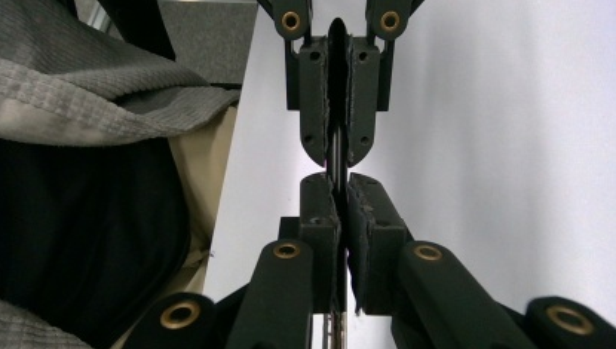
Tell me if the point at (x=422, y=121) is nearer to the camera than 9 cm.
=> no
Quick check: how far is the point at (x=481, y=161) from the point at (x=141, y=275)? Roughly is fine.
=> 29 cm
Estimate how far from the lens the point at (x=141, y=275) is. Roughly is fine.
=> 29 cm
How far off is the point at (x=535, y=146) from the point at (x=309, y=230)? Roughly is fine.
=> 20 cm
Distance of the point at (x=309, y=230) from the lens? Roughly is fine.
=> 7 cm
Need to know the nearer one: the point at (x=208, y=55) or the point at (x=481, y=161).
=> the point at (x=481, y=161)
